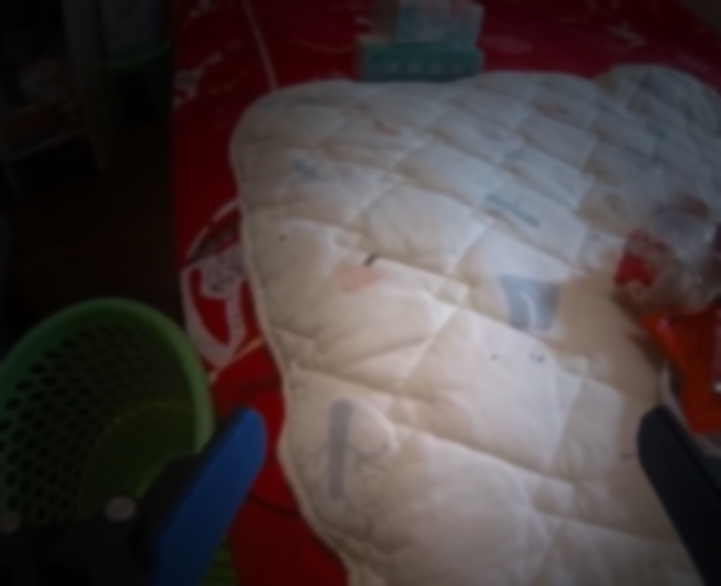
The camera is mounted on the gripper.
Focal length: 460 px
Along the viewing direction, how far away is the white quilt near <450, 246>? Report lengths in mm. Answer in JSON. {"value_mm": 279}
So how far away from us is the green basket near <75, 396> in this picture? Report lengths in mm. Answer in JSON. {"value_mm": 407}
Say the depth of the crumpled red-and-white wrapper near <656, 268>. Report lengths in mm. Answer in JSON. {"value_mm": 233}
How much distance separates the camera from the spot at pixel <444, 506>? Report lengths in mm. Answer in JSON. {"value_mm": 178}
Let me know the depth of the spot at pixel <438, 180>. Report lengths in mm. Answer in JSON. {"value_mm": 334}
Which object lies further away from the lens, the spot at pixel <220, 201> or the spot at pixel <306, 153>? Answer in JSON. {"value": "spot at pixel <220, 201>"}
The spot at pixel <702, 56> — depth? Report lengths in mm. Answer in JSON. {"value_mm": 846}
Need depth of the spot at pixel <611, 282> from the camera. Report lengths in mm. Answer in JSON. {"value_mm": 278}
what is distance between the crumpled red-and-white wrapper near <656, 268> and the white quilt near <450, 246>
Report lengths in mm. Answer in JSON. {"value_mm": 128}
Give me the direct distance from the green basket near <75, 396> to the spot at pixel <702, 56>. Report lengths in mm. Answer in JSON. {"value_mm": 1449}
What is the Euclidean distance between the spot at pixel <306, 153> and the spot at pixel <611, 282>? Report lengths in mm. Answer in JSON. {"value_mm": 265}
